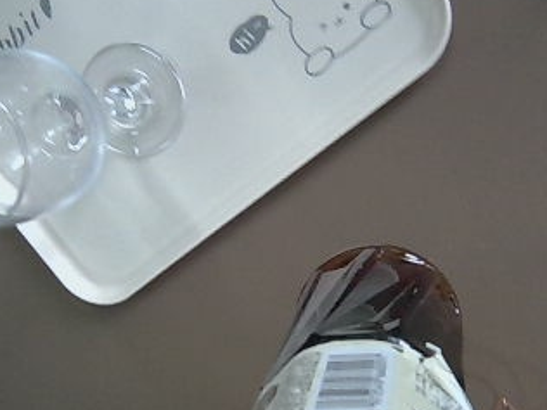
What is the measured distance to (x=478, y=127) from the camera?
0.48 meters

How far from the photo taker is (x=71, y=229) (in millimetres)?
544

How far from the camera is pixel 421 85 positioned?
478mm

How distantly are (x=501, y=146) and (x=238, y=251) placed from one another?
0.18 m

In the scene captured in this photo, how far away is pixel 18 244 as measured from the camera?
557 mm

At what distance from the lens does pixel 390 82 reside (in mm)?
477

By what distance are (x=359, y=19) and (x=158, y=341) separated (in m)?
0.25

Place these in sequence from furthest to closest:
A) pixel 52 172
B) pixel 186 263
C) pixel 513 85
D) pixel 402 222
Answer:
pixel 186 263 > pixel 402 222 > pixel 513 85 > pixel 52 172

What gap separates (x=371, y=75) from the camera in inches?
18.89

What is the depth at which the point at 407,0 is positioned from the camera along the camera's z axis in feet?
1.53

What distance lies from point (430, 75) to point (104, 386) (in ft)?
1.02

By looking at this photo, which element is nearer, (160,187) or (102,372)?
(160,187)

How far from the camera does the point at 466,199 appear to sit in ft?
1.60

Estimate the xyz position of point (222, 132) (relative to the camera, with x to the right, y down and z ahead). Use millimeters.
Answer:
(-32, -45, 507)

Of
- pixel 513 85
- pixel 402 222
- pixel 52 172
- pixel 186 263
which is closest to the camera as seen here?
pixel 52 172

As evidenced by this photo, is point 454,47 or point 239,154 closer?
point 454,47

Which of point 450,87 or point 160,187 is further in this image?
point 160,187

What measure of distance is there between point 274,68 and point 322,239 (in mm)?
111

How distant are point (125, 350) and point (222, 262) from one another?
102 mm

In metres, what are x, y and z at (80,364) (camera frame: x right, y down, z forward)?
(-0.140, 0.116, 0.570)

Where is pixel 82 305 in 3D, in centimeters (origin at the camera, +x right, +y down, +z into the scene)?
(-13.5, 7.1, 55.8)

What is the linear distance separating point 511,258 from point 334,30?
0.17 metres

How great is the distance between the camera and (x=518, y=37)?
1.514 feet
